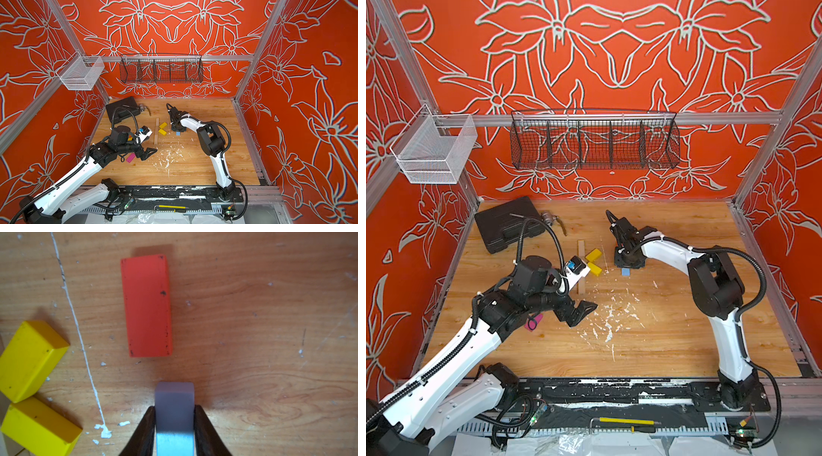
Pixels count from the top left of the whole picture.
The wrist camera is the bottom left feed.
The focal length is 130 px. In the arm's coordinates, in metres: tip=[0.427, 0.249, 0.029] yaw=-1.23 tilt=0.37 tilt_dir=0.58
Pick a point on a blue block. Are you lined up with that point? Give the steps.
Blue block: pixel (174, 392)
Spot straight below the gripper: (175, 412)
Offset right in the picture ≈ -0.001 m
Offset up in the picture ≈ 0.017 m
Picture right, in the arm's axes = (cos(yaw), sin(yaw)) = (cos(-1.23), sin(-1.23)) = (0.334, -0.942)
Picture up, in the arm's axes = (-sin(yaw), cos(yaw)) = (0.942, 0.334)
Move = offset right × picture right + offset up × picture up = -0.001 × (0.334, -0.942) + 0.017 × (0.942, 0.334) = (0.016, 0.007) m
Goal = tip + move = (0.427, 0.249) + (0.016, 0.007) = (0.443, 0.256) m
Distance to move = √(0.016² + 0.007²) = 0.017 m
Lined up (within 0.02 m)? 0.017 < 0.02, so yes
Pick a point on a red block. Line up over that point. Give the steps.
Red block: pixel (147, 305)
Spot straight below the gripper: (175, 412)
Offset right in the picture ≈ -0.020 m
Offset up in the picture ≈ 0.073 m
Picture right, in the arm's axes = (cos(yaw), sin(yaw)) = (cos(-1.23), sin(-1.23)) = (0.334, -0.942)
Picture up, in the arm's axes = (-sin(yaw), cos(yaw)) = (0.942, 0.334)
Move = offset right × picture right + offset up × picture up = -0.020 × (0.334, -0.942) + 0.073 × (0.942, 0.334) = (0.062, 0.043) m
Goal = tip + move = (0.427, 0.249) + (0.062, 0.043) = (0.489, 0.292) m
Distance to move = √(0.062² + 0.043²) = 0.075 m
Lined up to begin with (within 0.02 m)? 0.075 ≥ 0.02, so no
